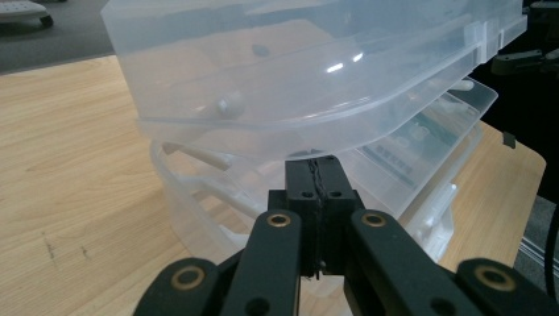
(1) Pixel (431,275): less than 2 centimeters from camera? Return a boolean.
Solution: false
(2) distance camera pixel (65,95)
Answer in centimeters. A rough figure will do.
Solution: 37 centimeters
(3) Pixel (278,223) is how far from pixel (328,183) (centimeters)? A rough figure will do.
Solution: 2 centimeters
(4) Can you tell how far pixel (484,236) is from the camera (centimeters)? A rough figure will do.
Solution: 34 centimeters
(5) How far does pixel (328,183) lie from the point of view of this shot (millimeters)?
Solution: 87 millimeters
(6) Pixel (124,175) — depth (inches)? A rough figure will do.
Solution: 12 inches
